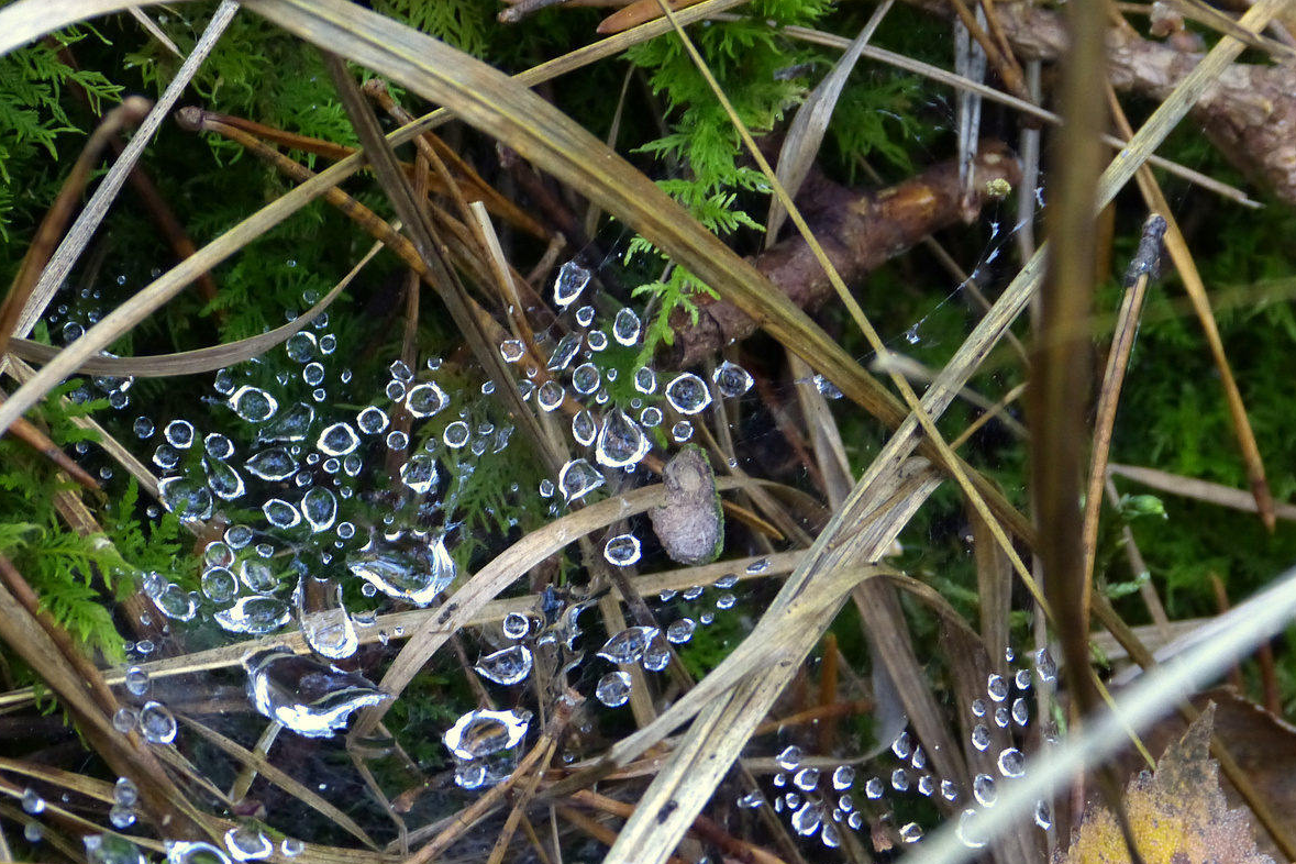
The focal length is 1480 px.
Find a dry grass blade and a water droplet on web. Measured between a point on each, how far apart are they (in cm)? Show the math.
Dry grass blade: at (562, 162), depth ≈ 10.5 cm
Water droplet on web: at (308, 687), depth ≈ 11.5 cm
Gap across the image ≈ 4.3 cm
Depth gap = 11.5 - 10.5 = 1.0 cm
Total distance = √(gap across the image² + depth gap²) = √(4.3² + 1.0²) = 4.4 cm
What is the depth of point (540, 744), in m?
0.114
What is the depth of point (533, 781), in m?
0.113
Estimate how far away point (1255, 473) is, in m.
0.139
